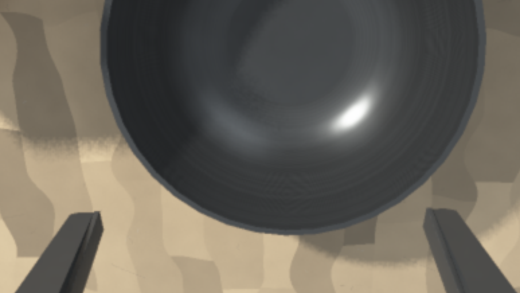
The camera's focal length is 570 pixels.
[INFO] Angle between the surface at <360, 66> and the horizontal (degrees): 12 degrees
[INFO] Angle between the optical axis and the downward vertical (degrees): 21 degrees
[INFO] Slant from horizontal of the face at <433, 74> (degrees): 58 degrees
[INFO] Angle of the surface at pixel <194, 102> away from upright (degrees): 44 degrees
